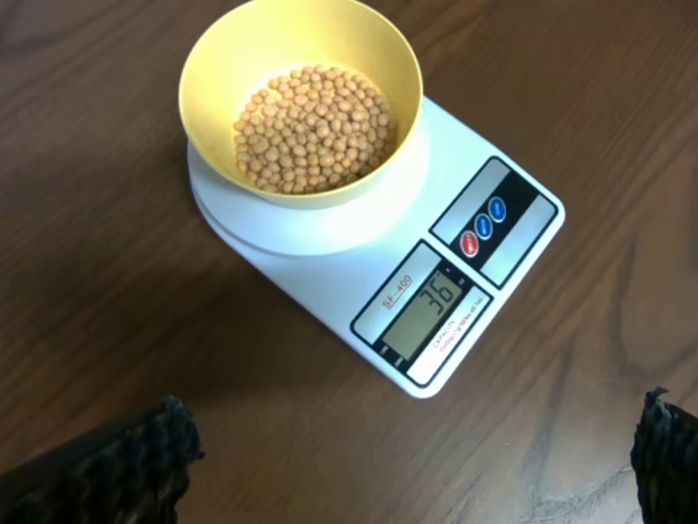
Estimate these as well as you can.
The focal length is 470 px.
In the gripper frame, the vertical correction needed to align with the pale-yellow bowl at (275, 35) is 7.1 cm up.
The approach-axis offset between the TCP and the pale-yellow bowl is 22.1 cm.
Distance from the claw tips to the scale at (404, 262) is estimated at 18.3 cm.
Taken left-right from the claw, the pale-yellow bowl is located 8.0 cm to the left.
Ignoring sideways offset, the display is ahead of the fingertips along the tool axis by 16.7 cm.
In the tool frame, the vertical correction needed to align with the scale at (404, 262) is 4.9 cm down.
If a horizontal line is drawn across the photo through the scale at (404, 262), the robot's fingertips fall below it.
